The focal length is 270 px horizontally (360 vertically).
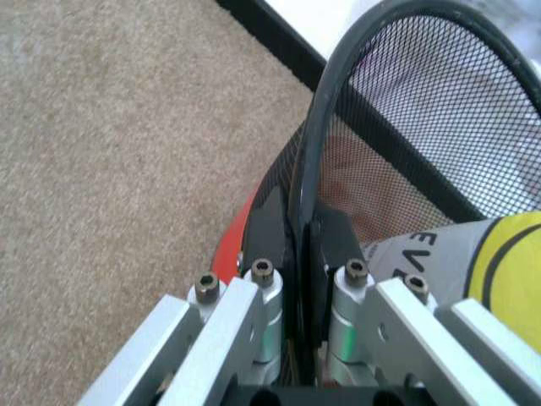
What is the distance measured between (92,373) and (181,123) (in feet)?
0.760

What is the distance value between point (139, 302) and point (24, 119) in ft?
0.621

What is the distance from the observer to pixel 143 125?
33.9 cm

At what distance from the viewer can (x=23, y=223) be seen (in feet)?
0.886

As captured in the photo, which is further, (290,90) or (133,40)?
(290,90)

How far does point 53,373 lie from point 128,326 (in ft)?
0.219

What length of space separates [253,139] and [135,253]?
0.629ft

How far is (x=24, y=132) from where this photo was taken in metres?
0.287

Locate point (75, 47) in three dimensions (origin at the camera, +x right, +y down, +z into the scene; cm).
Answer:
(-23.3, -13.9, 32.6)

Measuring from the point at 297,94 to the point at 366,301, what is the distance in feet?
1.303

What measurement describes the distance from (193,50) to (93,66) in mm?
126

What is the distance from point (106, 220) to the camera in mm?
300

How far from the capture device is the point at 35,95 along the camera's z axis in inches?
11.76

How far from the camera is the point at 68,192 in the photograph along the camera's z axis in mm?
292

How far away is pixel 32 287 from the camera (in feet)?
0.863

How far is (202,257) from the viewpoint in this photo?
1.095ft

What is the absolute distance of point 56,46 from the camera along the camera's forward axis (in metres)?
0.318

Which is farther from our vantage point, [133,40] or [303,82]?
[303,82]

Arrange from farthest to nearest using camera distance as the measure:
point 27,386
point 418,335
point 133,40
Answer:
point 133,40
point 27,386
point 418,335

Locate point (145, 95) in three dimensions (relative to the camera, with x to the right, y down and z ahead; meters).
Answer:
(-0.158, -0.103, 0.348)

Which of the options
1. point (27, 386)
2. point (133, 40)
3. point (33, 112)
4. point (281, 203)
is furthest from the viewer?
point (133, 40)

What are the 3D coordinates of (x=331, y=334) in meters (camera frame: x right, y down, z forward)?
(0.021, 0.034, 0.094)
